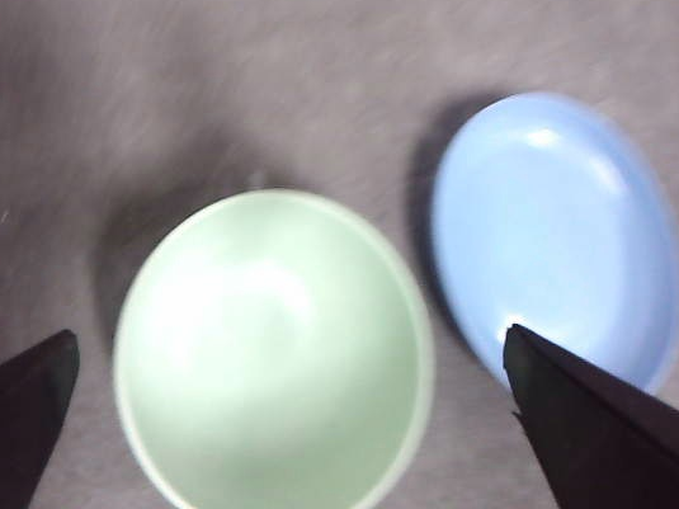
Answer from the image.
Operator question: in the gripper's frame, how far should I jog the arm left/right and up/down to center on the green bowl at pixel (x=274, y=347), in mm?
left 11 mm, down 101 mm
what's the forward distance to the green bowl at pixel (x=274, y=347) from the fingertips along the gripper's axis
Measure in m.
~0.15 m
